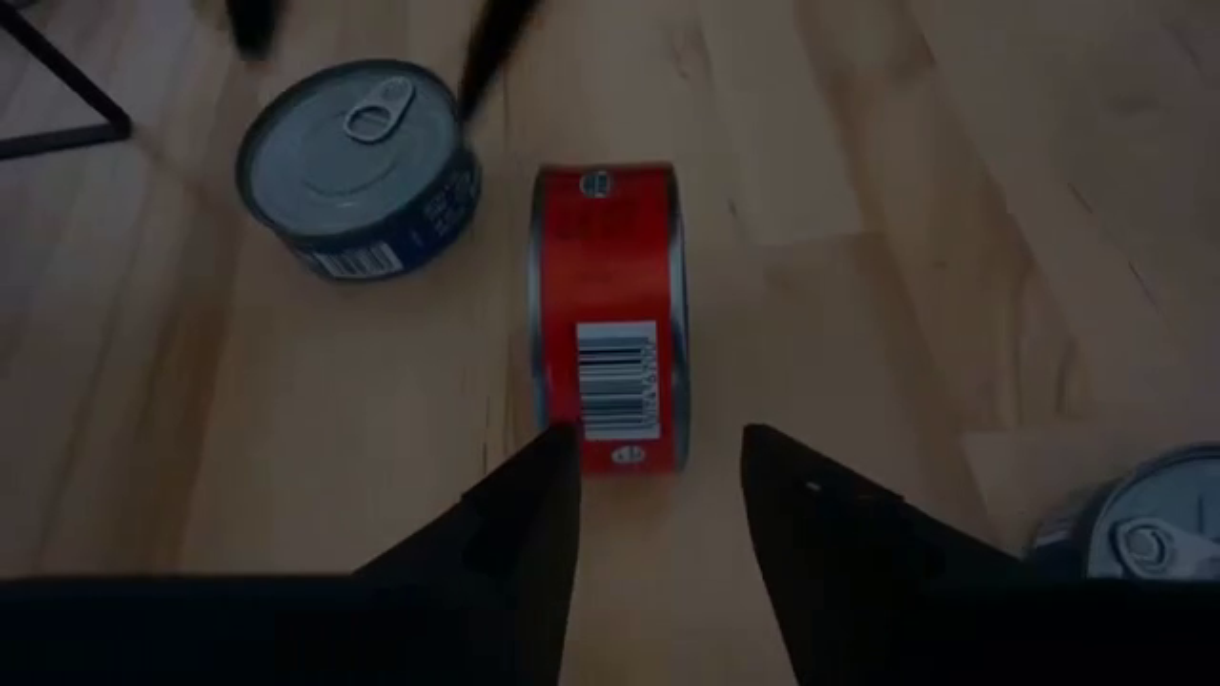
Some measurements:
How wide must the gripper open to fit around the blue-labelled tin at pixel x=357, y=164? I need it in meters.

0.079m

